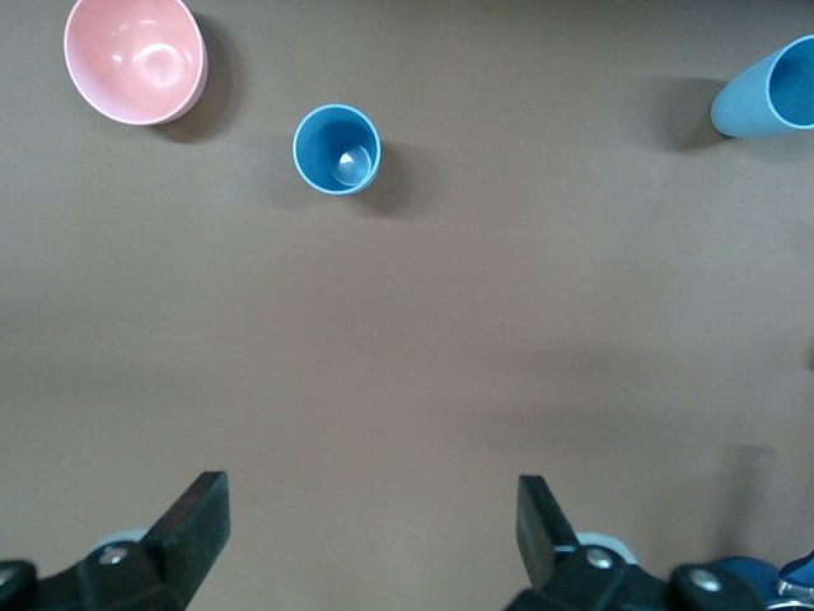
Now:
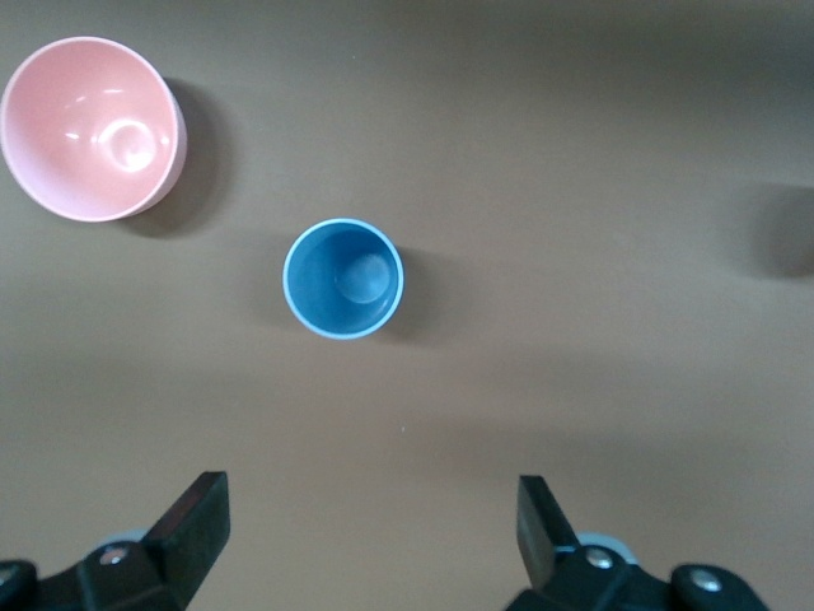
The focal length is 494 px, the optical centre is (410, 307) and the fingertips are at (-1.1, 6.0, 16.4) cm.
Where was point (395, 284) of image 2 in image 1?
[375, 156]
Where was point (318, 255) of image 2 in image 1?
[317, 140]
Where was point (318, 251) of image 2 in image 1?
[317, 137]
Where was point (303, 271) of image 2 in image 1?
[307, 150]
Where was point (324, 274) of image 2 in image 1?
[322, 157]
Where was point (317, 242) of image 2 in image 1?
[317, 128]
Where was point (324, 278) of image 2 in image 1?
[322, 159]
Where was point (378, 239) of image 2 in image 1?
[362, 123]
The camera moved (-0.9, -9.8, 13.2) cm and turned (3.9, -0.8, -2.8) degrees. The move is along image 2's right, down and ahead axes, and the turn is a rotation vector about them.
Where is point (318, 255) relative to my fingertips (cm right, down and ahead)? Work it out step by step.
Same point in image 1: (317, 140)
Lens distortion: small
Without the rotation = (317, 140) rotated by (-3.9, 0.8, 2.8) degrees = (333, 173)
Parallax in y = 173 - 255 = -82 px
Pixels from centre = 173 - 307 = -134 px
Depth = (focal length * move down - pixels from centre * move ahead) / parallax = (494 * (-9.8) - (-134) * 13.2) / (-82) = (-4841.2 - (-1768.8)) / (-82) = -3072.4 / (-82) = 37.5 cm
Right of the camera = (x - centre x) * depth / focal length = (318 - 410) * 37.5 / 494 = -7.0 cm
Down from the camera = (y - centre y) * depth / focal length = (255 - 307) * 37.5 / 494 = -3.9 cm
From the fingertips = (right, down, depth) - fingertips = (-7.0, -3.9, 37.5) - (-1.1, 6.0, 16.4) = (-5.9, -9.9, 21.1) cm
Between the fingers? no
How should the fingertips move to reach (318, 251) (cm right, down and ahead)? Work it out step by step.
Same point in image 1: (317, 137)
Lens distortion: small
Without the rotation = (317, 137) rotated by (-3.9, 0.8, 2.8) degrees = (333, 170)
Parallax in y = 170 - 251 = -81 px
Pixels from centre = 170 - 307 = -137 px
Depth = (focal length * move down - pixels from centre * move ahead) / parallax = (494 * (-9.8) - (-137) * 13.2) / (-81) = (-4841.2 - (-1808.4)) / (-81) = -3032.8 / (-81) = 37.4 cm
Right of the camera = (x - centre x) * depth / focal length = (318 - 410) * 37.4 / 494 = -7.0 cm
Down from the camera = (y - centre y) * depth / focal length = (251 - 307) * 37.4 / 494 = -4.2 cm
From the fingertips = (right, down, depth) - fingertips = (-7.0, -4.2, 37.4) - (-1.1, 6.0, 16.4) = (-5.9, -10.2, 21.0) cm
Between the fingers? no
